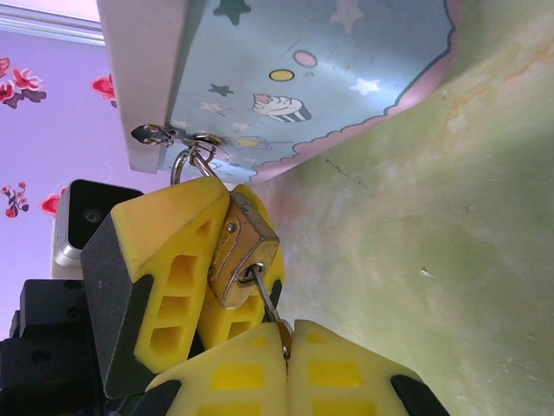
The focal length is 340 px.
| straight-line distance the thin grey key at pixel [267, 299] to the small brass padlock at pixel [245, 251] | 2.1 centimetres |
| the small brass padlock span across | 1.9 centimetres |
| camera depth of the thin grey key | 11.3 centimetres |
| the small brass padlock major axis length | 3.4 centimetres |
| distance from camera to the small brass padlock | 10.2 centimetres |
